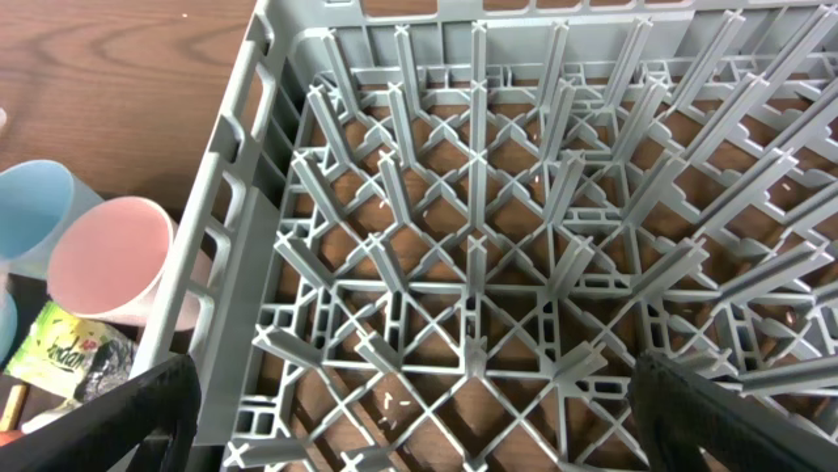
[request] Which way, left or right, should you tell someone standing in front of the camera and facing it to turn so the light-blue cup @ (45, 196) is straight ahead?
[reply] right
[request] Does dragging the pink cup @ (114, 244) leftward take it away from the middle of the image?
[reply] yes
